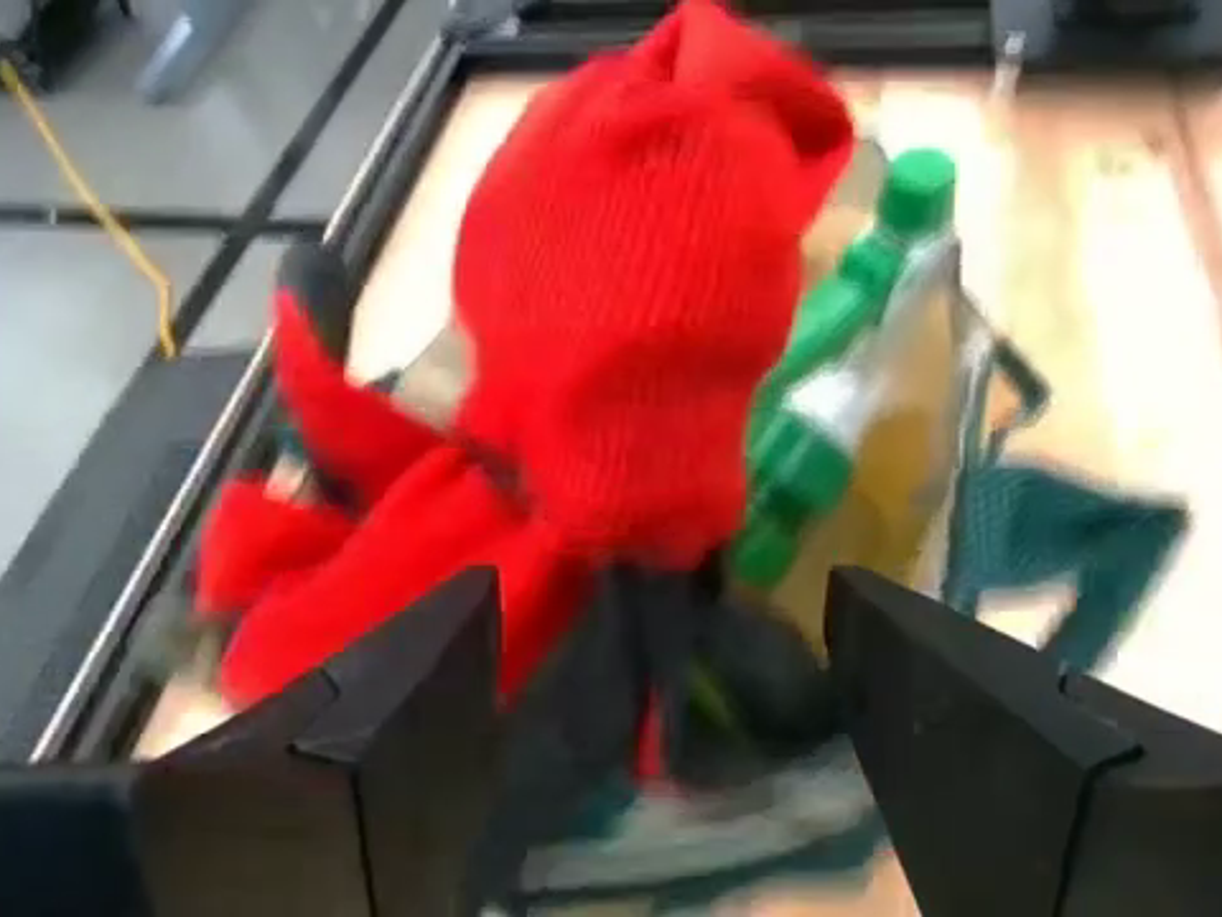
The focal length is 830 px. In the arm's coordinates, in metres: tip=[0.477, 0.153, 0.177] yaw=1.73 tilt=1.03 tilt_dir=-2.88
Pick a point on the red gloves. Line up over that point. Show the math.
Red gloves: pixel (640, 334)
Spot straight below the gripper: (677, 639)
Error right in the picture ≈ 0.000 m
Error up in the picture ≈ 0.025 m
Picture right, in the arm's axes = (cos(yaw), sin(yaw)) = (cos(1.73), sin(1.73)) = (-0.159, 0.987)
Picture up, in the arm's axes = (-sin(yaw), cos(yaw)) = (-0.987, -0.159)
Move = error right * picture right + error up * picture up = 0.000 * (-0.159, 0.987) + 0.025 * (-0.987, -0.159) = (-0.025, -0.004) m
Target = tip + move = (0.477, 0.153) + (-0.025, -0.004) = (0.452, 0.149) m
Distance to move = sqrt((-0.025)^2 + (-0.004)^2) = 0.025 m
Lined up before moving (within 0.02 m)? 0.025 >= 0.02, so no
